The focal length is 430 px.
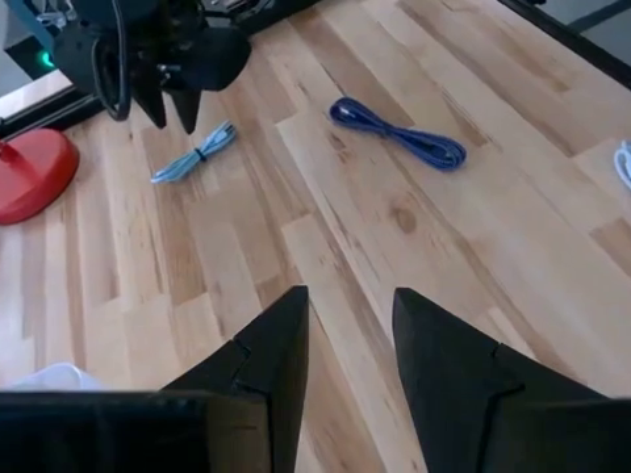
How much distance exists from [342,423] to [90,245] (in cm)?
36.0

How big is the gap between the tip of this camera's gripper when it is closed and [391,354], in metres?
0.247

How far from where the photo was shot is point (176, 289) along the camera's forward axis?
1.409 ft

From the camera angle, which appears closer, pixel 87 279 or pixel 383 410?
pixel 383 410

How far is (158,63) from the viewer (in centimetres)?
38.4

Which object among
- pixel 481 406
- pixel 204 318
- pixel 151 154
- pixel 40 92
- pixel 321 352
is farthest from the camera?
pixel 40 92

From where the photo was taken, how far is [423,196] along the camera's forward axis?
1.352ft

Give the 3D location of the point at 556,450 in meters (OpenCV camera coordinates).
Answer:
(0.026, 0.023, 0.046)

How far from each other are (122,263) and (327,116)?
0.946 ft

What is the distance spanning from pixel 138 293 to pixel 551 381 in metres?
0.438

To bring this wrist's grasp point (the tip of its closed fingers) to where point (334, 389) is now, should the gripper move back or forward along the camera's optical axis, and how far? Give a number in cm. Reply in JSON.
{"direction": "forward", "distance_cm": 22.7}

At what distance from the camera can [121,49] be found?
0.334 meters

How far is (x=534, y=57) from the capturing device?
0.474m

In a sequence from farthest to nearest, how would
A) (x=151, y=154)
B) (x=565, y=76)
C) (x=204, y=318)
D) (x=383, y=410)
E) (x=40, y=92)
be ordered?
1. (x=40, y=92)
2. (x=151, y=154)
3. (x=565, y=76)
4. (x=204, y=318)
5. (x=383, y=410)

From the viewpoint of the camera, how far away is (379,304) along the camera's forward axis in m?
0.365

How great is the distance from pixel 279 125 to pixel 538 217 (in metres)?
0.308

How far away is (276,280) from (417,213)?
148 mm

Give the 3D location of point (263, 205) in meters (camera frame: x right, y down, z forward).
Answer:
(-0.056, -0.033, 0.459)

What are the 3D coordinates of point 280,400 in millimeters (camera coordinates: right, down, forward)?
(-5, 26, 66)

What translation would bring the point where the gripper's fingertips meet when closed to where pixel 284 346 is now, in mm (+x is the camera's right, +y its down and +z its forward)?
(-16, -1, -37)

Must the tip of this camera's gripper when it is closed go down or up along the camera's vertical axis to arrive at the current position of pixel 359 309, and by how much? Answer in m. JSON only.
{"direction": "down", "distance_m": 0.043}

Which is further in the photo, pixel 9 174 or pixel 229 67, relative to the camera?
pixel 9 174

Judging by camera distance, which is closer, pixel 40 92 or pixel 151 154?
pixel 151 154

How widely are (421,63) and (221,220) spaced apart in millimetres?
304

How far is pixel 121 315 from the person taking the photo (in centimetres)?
43.0

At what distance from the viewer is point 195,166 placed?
1.713 feet

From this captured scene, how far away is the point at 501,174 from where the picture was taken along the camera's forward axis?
40.3 centimetres
